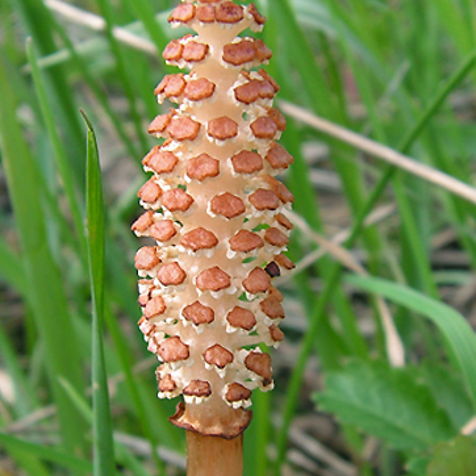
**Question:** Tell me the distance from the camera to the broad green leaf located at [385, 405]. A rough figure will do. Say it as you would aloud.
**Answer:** nine centimetres

